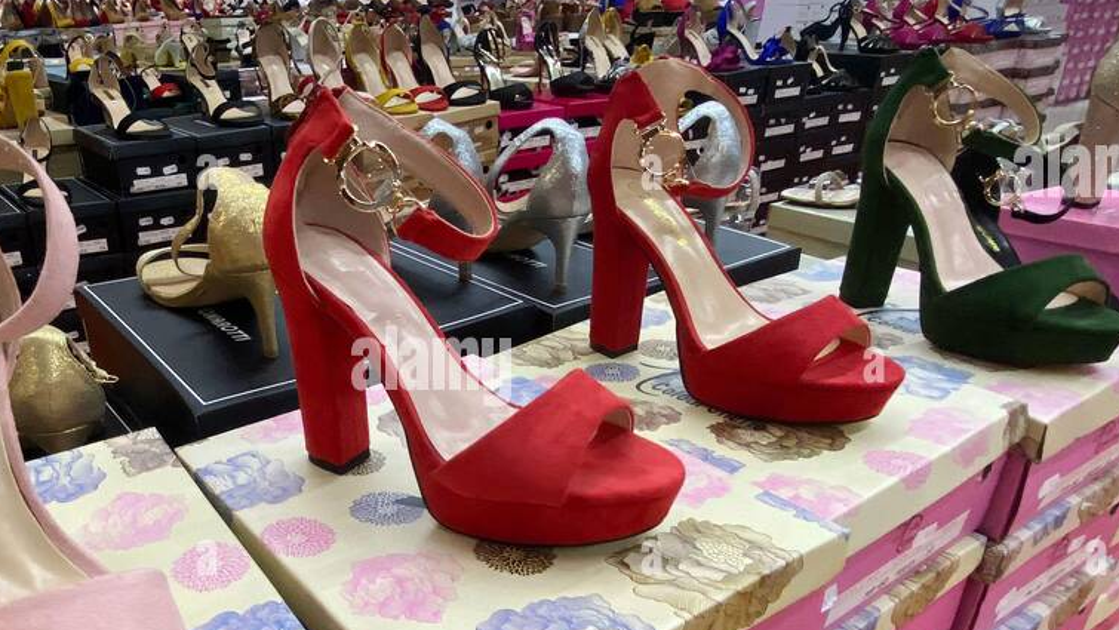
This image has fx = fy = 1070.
Question: Could you estimate how far pixel (553, 550) is from the camera?
Answer: 0.390m

Question: Range to the red high heel sandal near (403, 347)?
Answer: 0.448m

Question: Distance of the black shoe box near (227, 349) from the lens?
Answer: 0.562m

Question: Pick the nearer of pixel (703, 605) and the green high heel sandal near (964, 233).
Answer: pixel (703, 605)

Question: Estimate depth: pixel (857, 501).
Answer: 0.419m

Question: What's the z-distance of pixel (492, 489) from the camera?
Answer: 0.378m

Question: Quick check: how far is the red high heel sandal near (403, 347) from the black shoe box near (227, 349)?
Answer: 0.149m

